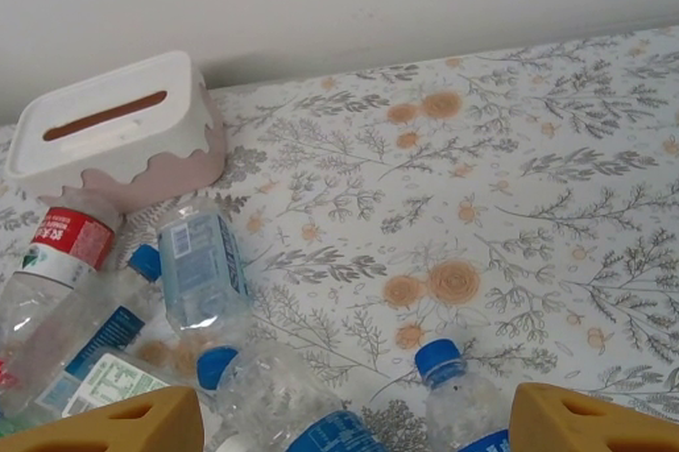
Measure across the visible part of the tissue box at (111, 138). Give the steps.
Actual span ≈ 14.5 cm
Opposite edges: (91, 79), (135, 208)
Span in the image = √((135 - 91)² + (208 - 79)²) = 136 px
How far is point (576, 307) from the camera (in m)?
0.370
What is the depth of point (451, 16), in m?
0.574
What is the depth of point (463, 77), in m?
0.537
